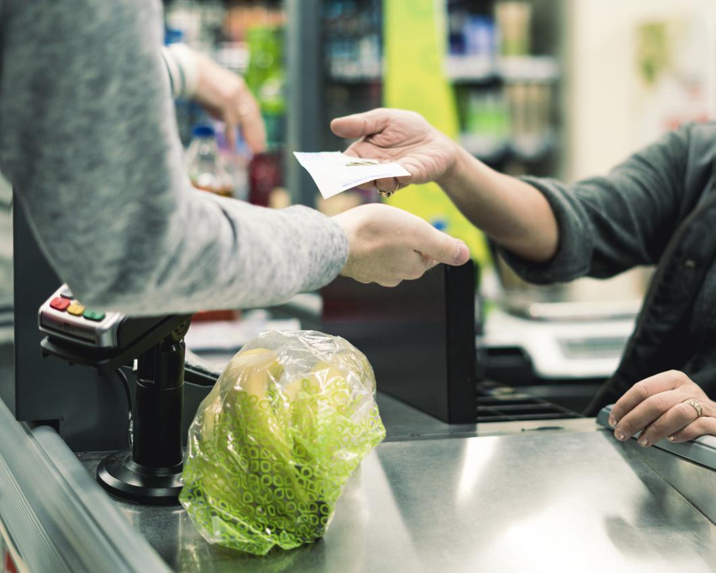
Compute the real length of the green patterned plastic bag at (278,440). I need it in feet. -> 0.7 ft
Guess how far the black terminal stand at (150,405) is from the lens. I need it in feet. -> 4.0 ft
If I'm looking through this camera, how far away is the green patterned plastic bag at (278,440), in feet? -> 3.7 ft
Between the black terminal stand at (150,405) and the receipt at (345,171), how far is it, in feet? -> 1.1 ft
